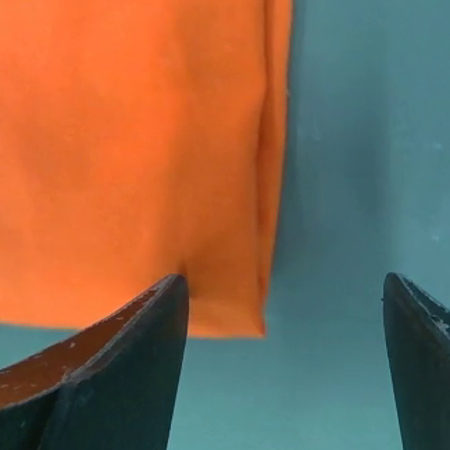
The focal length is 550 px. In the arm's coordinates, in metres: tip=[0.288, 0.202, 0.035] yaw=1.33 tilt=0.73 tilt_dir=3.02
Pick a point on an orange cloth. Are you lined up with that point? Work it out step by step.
Orange cloth: pixel (71, 36)
Where the gripper would land, going straight down: (292, 265)
Offset right in the picture ≈ -0.058 m
Offset up in the picture ≈ 0.066 m
Picture right, in the arm's axes = (cos(yaw), sin(yaw)) = (cos(1.33), sin(1.33)) = (0.238, 0.971)
Picture up, in the arm's axes = (-sin(yaw), cos(yaw)) = (-0.971, 0.238)
Move = offset right × picture right + offset up × picture up = -0.058 × (0.238, 0.971) + 0.066 × (-0.971, 0.238) = (-0.078, -0.041) m
Target = tip + move = (0.288, 0.202) + (-0.078, -0.041) = (0.210, 0.161) m
Distance to move = √((-0.078)² + (-0.041)²) = 0.088 m
Lined up (within 0.02 m)? 0.088 ≥ 0.02, so no
